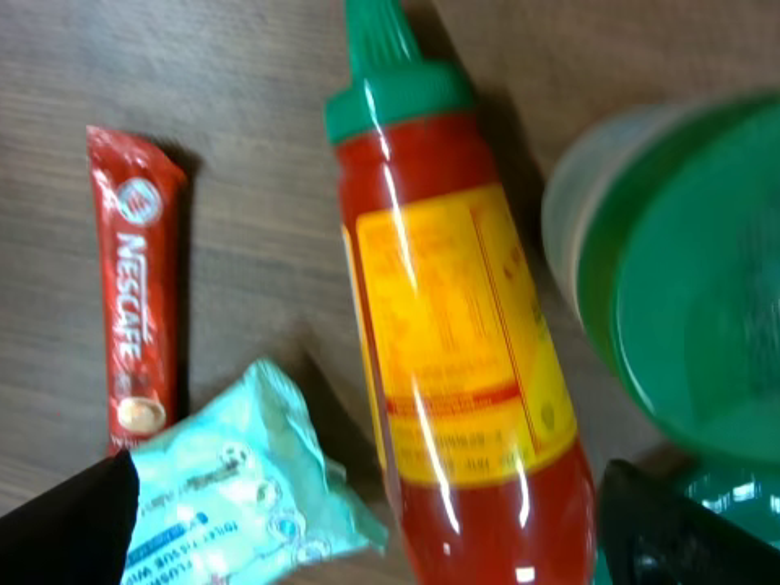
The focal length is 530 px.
**Question:** Which side should I shove the green-lidded jar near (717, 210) from, left or right, so it slides out of the frame across the closer side edge?
**Answer:** left

**Question:** Which is horizontally closer to the right edge of the image, the packet near (251, 512) or the green-lidded jar?
**Answer:** the green-lidded jar

**Question:** If someone meant to list the packet near (251, 512) and the bottle near (481, 457) from left to right but mistakenly went right to left, which would they name first, the bottle near (481, 457) or the packet near (251, 512)?
**Answer:** the bottle

**Question:** Looking from the bottom of the picture upward, is the bottle near (481, 457) seen earlier than the green-lidded jar?
**Answer:** yes

